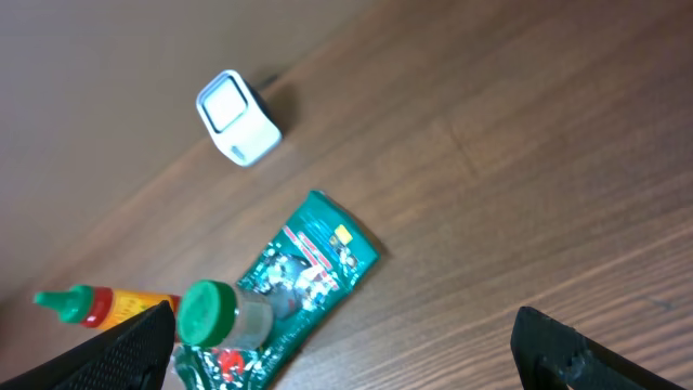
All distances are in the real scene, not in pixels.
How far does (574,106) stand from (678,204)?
0.398 feet

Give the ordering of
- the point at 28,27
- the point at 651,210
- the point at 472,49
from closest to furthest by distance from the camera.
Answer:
the point at 651,210 < the point at 472,49 < the point at 28,27

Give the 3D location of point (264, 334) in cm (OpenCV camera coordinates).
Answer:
(-8.7, 15.5, 38.9)

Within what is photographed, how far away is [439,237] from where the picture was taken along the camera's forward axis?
1.157 feet

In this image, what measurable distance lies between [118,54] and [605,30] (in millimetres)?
634

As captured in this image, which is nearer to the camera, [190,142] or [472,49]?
[472,49]

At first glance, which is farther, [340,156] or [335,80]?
[335,80]

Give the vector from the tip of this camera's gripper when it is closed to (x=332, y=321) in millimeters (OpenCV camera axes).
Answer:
(-11, 101, 281)

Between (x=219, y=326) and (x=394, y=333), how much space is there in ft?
0.558

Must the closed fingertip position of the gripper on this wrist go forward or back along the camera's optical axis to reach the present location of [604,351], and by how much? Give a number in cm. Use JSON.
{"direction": "back", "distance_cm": 2.7}

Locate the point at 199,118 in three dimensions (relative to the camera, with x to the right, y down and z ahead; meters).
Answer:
(-0.265, -0.140, 0.647)

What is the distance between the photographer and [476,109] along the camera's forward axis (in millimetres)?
392

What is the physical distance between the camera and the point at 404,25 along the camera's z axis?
1.682 feet

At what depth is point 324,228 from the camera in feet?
1.343

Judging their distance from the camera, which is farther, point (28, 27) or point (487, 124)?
point (28, 27)

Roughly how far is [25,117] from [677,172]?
0.830m

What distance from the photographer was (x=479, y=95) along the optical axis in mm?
398

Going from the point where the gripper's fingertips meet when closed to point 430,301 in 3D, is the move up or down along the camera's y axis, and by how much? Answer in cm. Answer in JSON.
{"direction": "down", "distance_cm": 6.6}

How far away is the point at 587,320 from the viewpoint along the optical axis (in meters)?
0.265

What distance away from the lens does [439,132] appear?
0.405m

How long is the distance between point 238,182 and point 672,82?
0.527 metres

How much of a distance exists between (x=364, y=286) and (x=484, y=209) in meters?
0.145

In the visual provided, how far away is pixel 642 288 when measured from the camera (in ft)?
0.841

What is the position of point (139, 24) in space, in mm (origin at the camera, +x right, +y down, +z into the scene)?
(-297, -248, 506)

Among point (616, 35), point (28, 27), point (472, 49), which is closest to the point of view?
point (616, 35)

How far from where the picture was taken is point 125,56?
533 millimetres

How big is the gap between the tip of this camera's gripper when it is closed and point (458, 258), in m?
0.265
